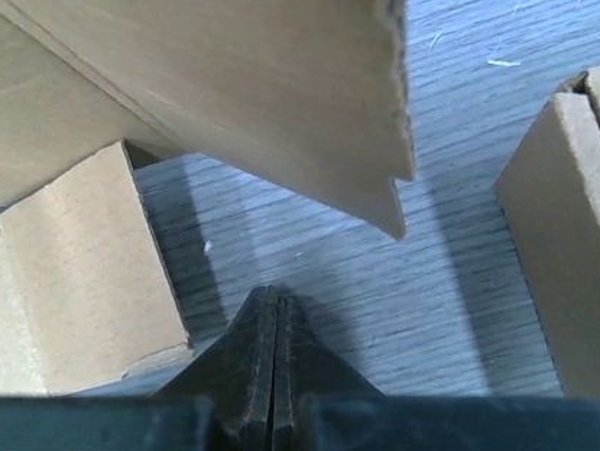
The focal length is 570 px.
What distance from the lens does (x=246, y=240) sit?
158 mm

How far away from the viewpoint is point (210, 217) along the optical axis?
0.161m

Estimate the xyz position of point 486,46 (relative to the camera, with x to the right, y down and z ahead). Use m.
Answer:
(0.051, -0.049, 0.157)

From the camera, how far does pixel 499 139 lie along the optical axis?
15.2 cm

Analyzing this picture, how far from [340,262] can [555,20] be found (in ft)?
0.287

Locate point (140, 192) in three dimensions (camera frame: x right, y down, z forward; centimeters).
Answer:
(-4.3, -0.9, 15.1)

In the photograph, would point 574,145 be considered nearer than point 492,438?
No

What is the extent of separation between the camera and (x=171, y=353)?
146 mm

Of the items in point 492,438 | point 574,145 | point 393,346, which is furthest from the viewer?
point 393,346

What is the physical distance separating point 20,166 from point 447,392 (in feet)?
0.406

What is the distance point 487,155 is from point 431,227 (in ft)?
0.080

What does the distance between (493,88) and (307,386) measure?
105 mm

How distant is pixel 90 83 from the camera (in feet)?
0.387

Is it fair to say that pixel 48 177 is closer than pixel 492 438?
No

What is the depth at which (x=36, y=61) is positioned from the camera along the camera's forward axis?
4.16 inches

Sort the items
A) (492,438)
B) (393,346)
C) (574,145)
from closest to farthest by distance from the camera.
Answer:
(492,438) → (574,145) → (393,346)

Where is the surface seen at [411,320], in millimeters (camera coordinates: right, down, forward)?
(29, 25, 147)

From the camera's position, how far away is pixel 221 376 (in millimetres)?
90

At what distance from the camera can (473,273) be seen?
14.7 centimetres

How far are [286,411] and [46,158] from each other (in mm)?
104

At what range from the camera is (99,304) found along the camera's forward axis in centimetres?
15.2

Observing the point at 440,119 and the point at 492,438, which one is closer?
the point at 492,438
